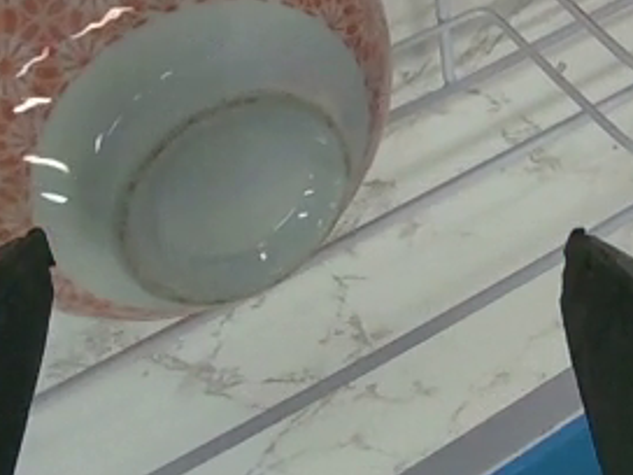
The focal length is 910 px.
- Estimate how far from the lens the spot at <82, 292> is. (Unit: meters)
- 0.182 meters.
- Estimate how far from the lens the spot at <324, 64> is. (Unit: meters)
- 0.164 meters.
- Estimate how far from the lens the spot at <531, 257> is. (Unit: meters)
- 0.372 meters.
